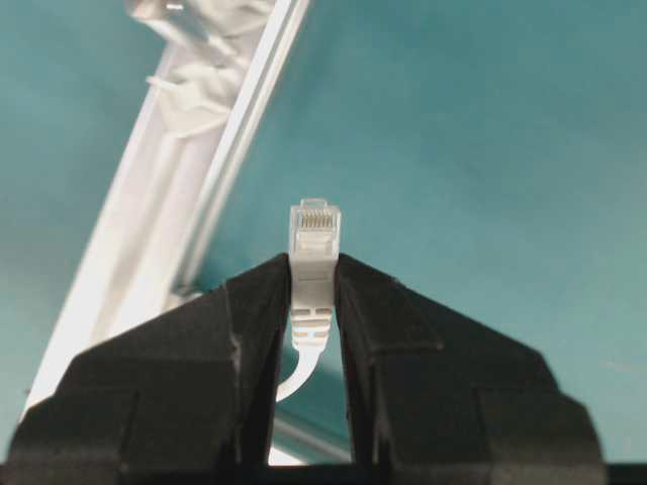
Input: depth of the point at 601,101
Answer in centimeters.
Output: 21.5 cm.
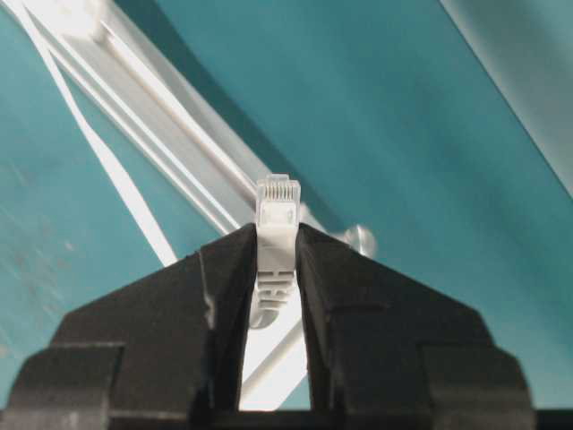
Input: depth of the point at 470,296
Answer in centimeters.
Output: 29.9 cm.
